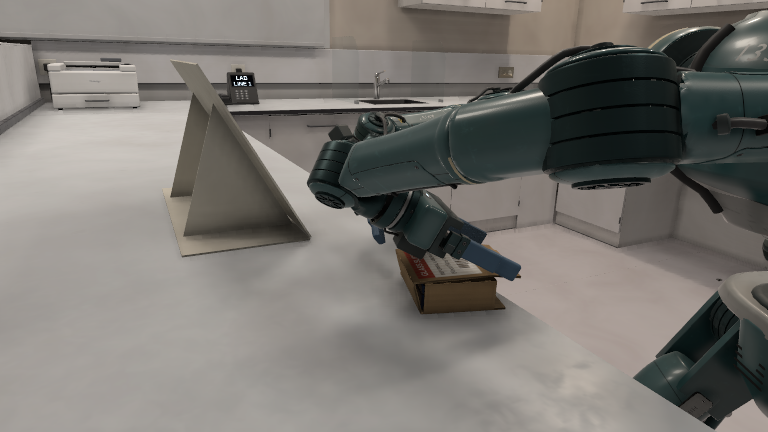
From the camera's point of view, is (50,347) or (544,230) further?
(544,230)

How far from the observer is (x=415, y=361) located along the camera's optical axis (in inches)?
19.37

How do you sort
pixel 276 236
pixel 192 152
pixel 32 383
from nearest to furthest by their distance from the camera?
pixel 32 383, pixel 276 236, pixel 192 152

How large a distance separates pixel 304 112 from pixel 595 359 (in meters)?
2.481

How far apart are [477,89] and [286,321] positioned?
3.786m

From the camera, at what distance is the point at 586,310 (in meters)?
2.548

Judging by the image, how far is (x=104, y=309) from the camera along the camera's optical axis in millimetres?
578

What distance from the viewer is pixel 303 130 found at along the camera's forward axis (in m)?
2.842

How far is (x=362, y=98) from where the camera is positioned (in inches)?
142.26

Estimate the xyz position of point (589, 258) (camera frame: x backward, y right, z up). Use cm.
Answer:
(-322.4, 129.1, -26.7)

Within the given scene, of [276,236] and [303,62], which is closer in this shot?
[276,236]

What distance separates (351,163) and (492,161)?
0.572ft

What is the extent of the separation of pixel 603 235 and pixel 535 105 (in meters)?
3.463

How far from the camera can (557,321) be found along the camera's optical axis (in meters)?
2.433

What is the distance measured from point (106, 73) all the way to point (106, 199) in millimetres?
1864

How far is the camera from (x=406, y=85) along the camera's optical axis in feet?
12.434

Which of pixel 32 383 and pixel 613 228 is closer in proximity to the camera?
pixel 32 383

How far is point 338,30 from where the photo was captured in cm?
347.4

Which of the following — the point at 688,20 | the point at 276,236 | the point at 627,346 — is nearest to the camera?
the point at 276,236

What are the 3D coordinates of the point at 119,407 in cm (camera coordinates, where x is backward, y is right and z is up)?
(-41.9, -21.6, -15.6)

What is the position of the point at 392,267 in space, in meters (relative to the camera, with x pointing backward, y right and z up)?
(-0.711, 0.012, -0.071)

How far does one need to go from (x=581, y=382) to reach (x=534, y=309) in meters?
2.179

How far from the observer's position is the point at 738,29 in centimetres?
58.2
